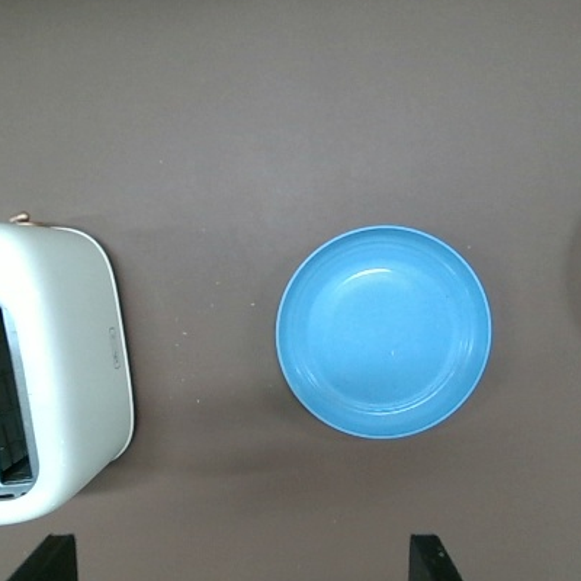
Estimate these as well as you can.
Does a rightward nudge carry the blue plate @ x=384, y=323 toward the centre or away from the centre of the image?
away from the centre
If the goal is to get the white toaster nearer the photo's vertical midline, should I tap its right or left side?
left
